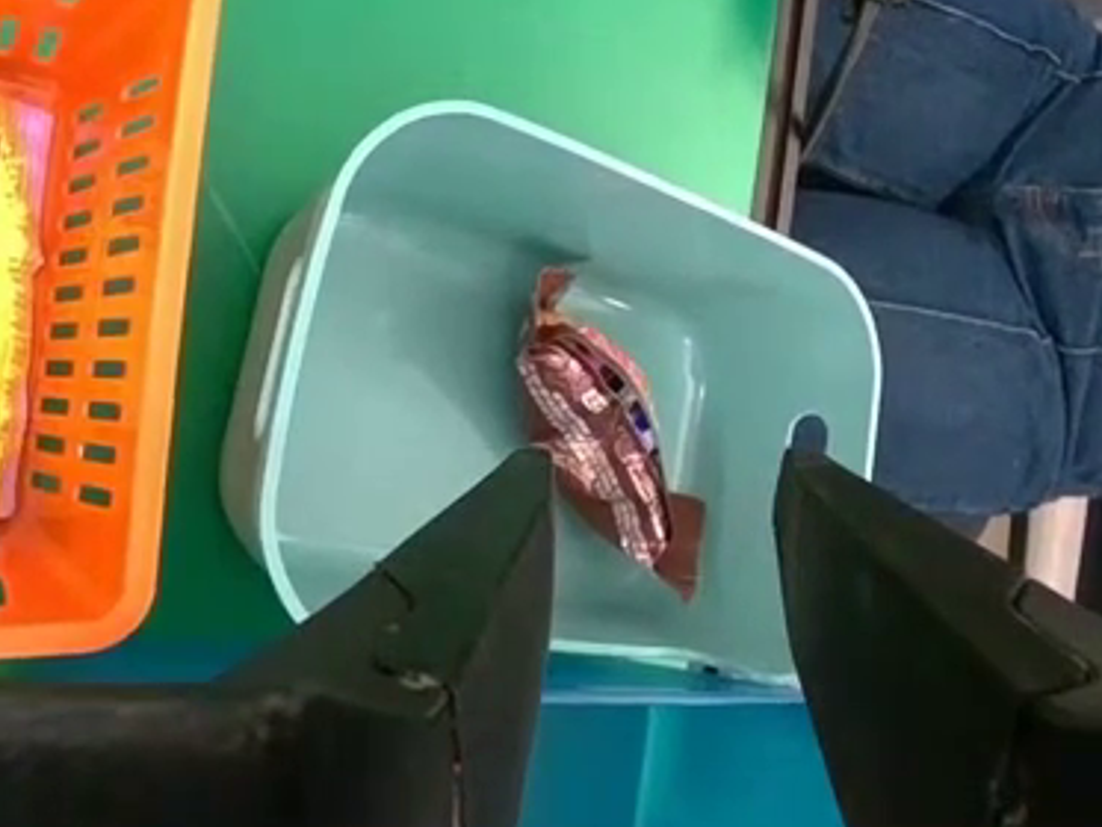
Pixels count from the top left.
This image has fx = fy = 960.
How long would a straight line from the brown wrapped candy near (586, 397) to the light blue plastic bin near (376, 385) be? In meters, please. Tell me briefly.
I'd say 0.050 meters.
